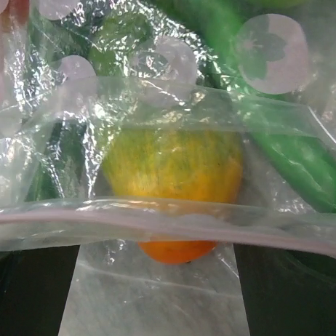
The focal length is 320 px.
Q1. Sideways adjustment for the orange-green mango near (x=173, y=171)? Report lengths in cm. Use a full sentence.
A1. Seen from the wrist camera, the orange-green mango near (x=173, y=171) is offset from the fingertips by 0.8 cm right.

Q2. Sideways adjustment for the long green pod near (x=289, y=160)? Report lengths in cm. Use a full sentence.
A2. In the left-right direction, the long green pod near (x=289, y=160) is displaced from the claw by 6.4 cm right.

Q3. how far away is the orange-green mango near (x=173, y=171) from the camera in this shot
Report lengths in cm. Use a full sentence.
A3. Measured from the camera, the orange-green mango near (x=173, y=171) is 13.3 cm away.

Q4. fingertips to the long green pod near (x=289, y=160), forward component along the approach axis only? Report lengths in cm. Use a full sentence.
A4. The forward distance from the fingertips along the gripper's pointing direction to the long green pod near (x=289, y=160) is 1.9 cm.

